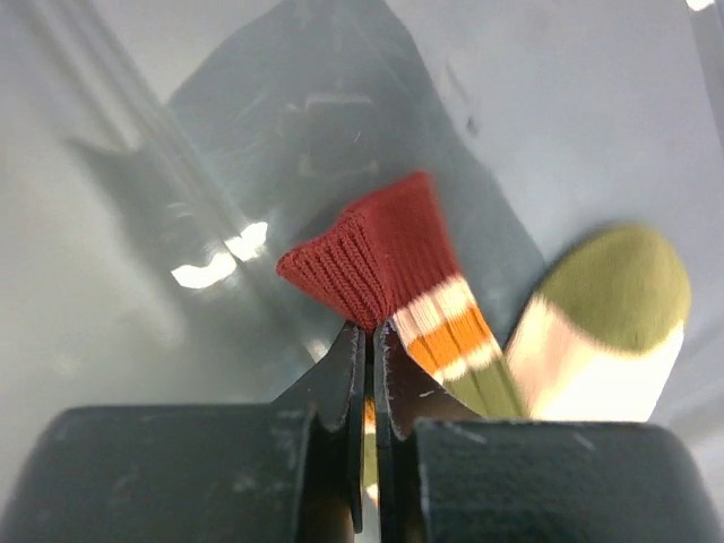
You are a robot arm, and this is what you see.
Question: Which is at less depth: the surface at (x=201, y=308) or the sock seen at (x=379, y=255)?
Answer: sock seen at (x=379, y=255)

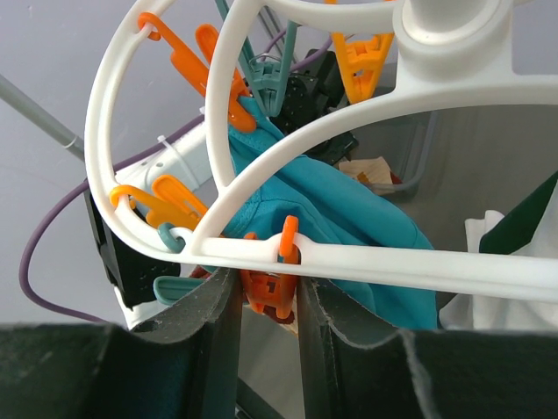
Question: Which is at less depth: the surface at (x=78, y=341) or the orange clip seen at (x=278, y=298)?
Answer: surface at (x=78, y=341)

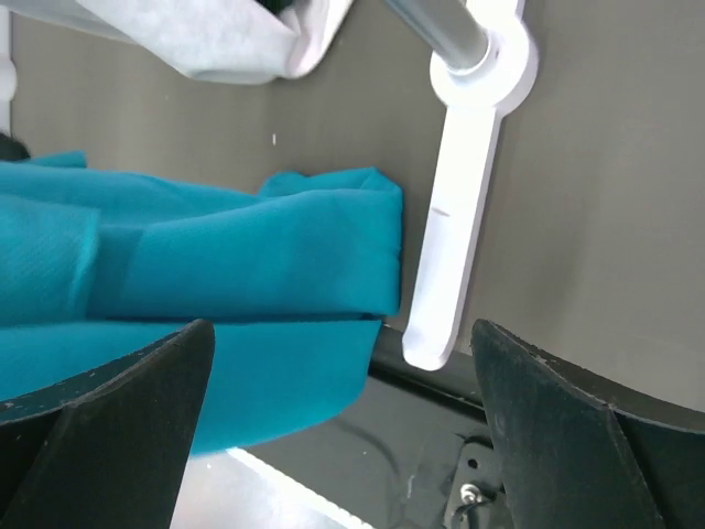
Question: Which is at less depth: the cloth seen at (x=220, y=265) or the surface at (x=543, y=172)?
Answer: cloth seen at (x=220, y=265)

